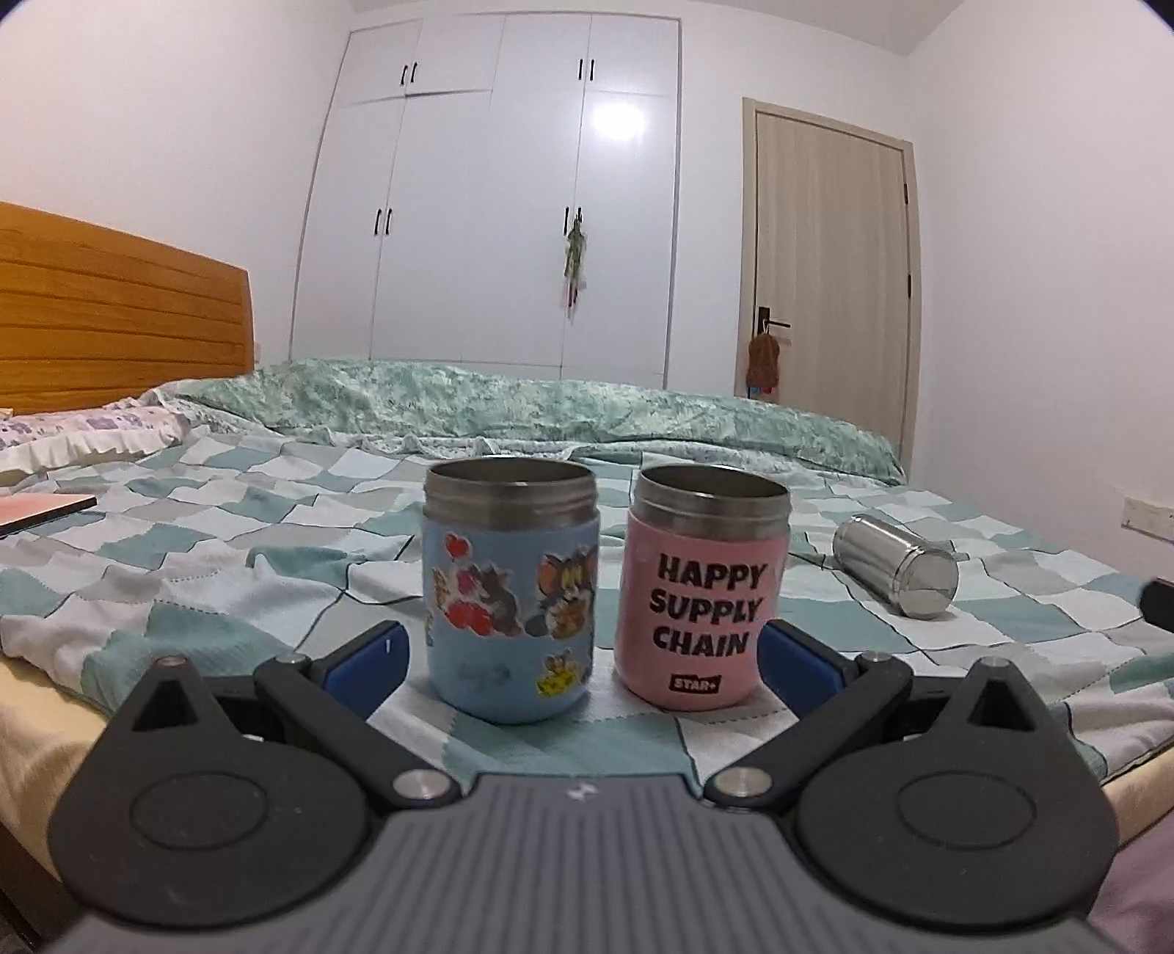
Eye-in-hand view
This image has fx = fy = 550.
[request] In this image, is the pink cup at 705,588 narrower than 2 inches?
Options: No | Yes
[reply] No
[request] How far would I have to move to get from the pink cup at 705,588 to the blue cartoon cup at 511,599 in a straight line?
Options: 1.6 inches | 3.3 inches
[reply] 3.3 inches
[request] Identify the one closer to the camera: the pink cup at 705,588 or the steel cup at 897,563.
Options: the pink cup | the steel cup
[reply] the pink cup
